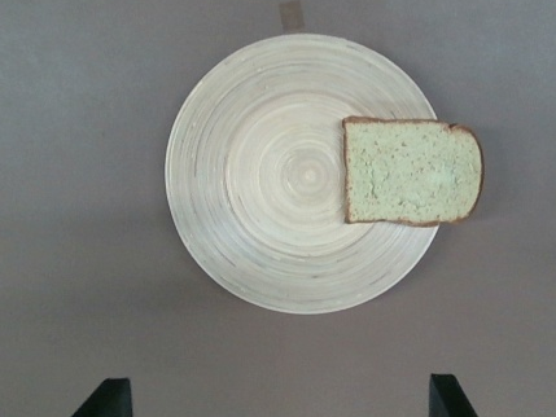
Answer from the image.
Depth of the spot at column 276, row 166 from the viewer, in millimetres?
565

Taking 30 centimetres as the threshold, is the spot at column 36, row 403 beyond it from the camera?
Yes

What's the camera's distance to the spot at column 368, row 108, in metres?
0.529

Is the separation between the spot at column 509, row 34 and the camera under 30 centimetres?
No

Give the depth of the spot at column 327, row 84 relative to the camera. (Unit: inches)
20.8

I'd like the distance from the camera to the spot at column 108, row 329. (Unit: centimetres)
63.3

